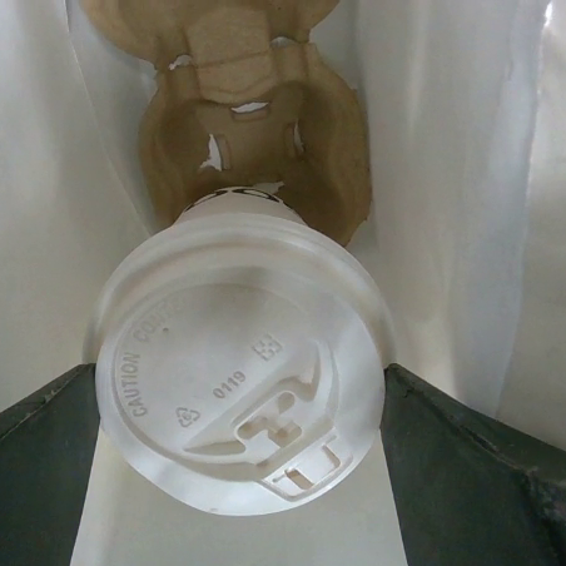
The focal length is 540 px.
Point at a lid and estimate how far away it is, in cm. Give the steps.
Location: (238, 344)
Endpoints: (124, 263), (360, 459)
Size in the image = √((360 - 124)² + (459 - 263)²) = 307 px
Physical size ≈ 8.0 cm
Depth = focal length × physical size / size in the image = 540 × 8.0 / 307 = 14.1 cm
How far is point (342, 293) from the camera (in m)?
0.13
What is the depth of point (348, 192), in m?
0.24
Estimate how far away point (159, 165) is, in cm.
23.7
